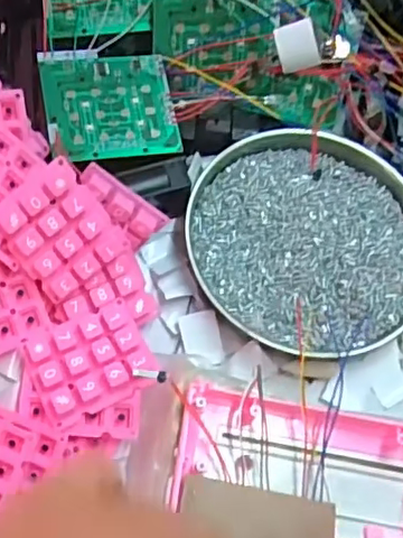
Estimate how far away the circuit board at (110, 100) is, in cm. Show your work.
Edges: (43, 104), (172, 104)
True size ≈ 7.3 cm
Apparent size = 172 − 43 = 129 px
Focal length ≈ 630 px
Distance = focal length × true size / apparent size = 630 × 7.3 / 129 = 35.7 cm
